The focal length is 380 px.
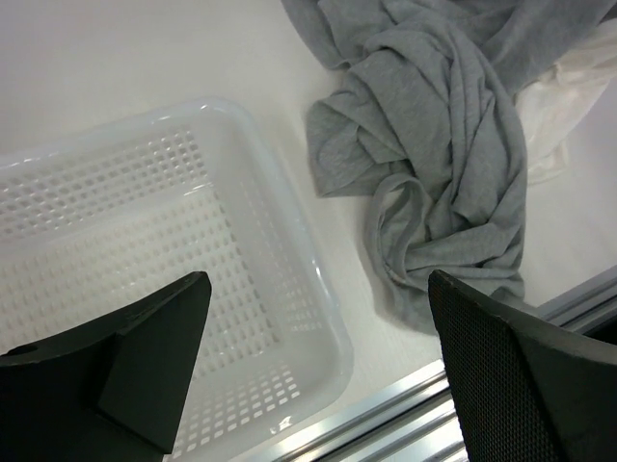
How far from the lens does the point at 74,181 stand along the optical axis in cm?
31.3

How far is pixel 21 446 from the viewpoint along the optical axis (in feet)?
0.203

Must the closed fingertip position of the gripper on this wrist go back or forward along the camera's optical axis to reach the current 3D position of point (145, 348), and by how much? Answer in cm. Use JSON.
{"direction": "back", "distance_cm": 5.3}

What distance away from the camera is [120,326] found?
0.298 ft

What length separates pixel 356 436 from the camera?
1.233 feet

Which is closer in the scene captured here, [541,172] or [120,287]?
[120,287]

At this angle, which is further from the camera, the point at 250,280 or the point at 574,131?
the point at 574,131

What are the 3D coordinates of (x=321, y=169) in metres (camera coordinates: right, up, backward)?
(0.009, 0.068, -0.414)

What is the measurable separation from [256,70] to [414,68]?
17.8 centimetres

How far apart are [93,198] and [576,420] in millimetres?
376

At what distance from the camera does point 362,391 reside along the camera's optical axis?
384 mm

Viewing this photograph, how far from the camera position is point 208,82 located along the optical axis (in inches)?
16.75

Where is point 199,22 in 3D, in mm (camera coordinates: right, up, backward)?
(-134, 246, -438)

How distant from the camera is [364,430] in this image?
0.378 metres

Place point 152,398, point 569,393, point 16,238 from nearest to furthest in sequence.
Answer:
point 569,393 → point 152,398 → point 16,238

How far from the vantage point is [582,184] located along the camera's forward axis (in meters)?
0.471

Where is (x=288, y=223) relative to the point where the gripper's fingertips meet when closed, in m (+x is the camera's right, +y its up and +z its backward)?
(-0.021, 0.025, -0.152)

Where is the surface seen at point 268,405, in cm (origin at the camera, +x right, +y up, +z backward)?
(-3.5, -13.4, -28.8)

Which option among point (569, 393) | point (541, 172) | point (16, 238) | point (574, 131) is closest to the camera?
point (569, 393)

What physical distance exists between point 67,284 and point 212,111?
22.0 cm

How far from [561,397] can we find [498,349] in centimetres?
2.3

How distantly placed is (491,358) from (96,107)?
1.465ft

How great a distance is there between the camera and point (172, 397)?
11.3 centimetres

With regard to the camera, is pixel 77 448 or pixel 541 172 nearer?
pixel 77 448

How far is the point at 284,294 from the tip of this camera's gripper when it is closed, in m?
0.206

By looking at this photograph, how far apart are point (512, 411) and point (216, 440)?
0.794ft

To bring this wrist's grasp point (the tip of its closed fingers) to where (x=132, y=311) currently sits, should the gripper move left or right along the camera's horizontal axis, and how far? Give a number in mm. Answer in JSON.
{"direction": "left", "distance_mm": 50}
